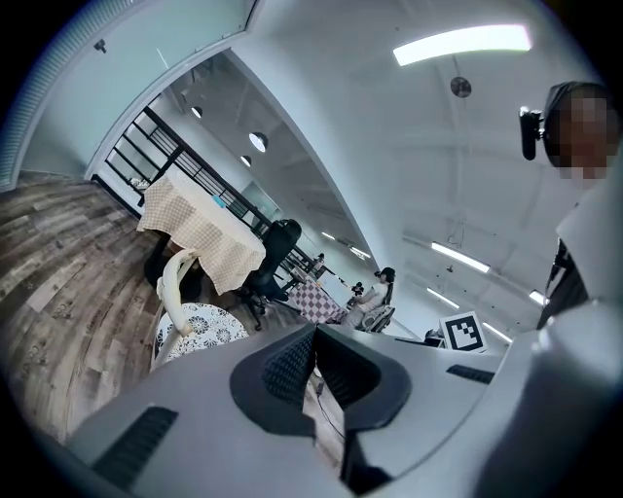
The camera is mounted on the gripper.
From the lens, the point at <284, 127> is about 3.2 m away.
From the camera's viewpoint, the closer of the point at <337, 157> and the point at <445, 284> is the point at <337, 157>.
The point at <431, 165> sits 2.0 m from the camera.
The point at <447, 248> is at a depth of 2.2 m.
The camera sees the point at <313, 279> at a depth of 2.2 m.
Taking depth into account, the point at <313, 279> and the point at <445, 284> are 4.9 m apart.
